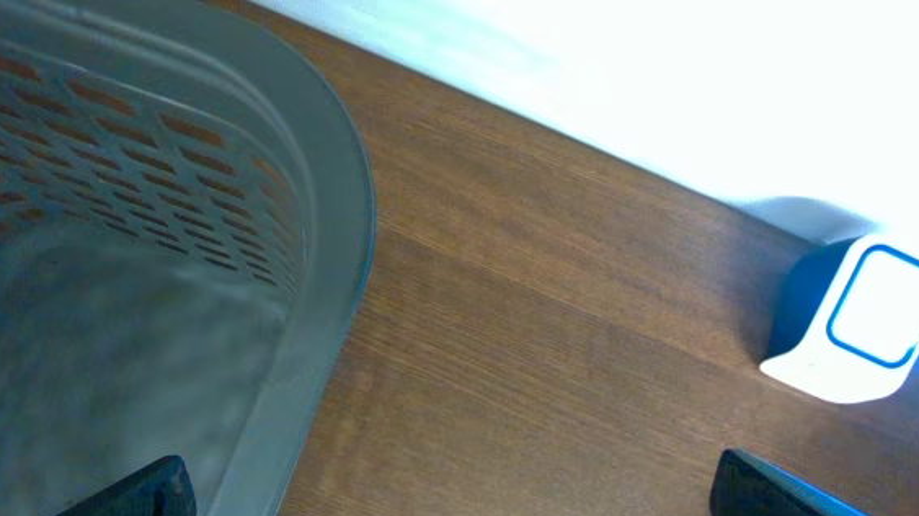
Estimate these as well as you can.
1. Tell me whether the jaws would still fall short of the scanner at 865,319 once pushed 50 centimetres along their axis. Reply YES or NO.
NO.
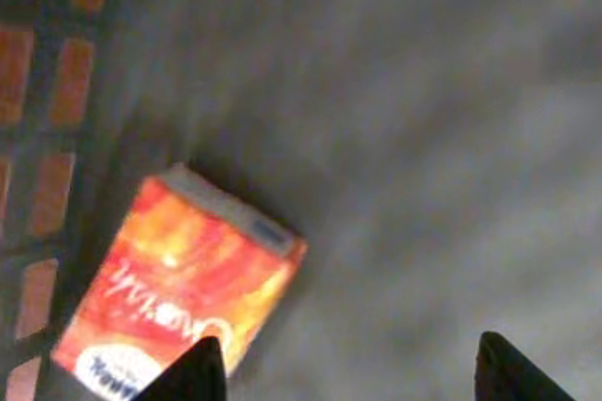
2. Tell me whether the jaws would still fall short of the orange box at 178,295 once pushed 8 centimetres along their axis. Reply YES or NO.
NO.
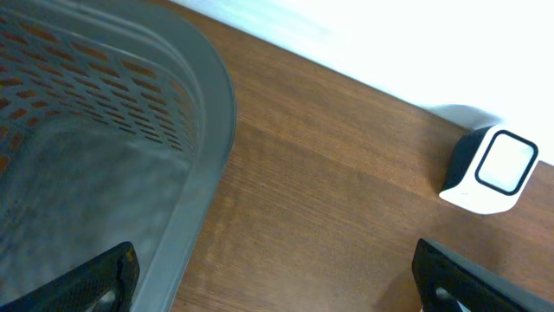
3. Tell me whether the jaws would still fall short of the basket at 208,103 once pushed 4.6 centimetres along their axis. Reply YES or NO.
YES.
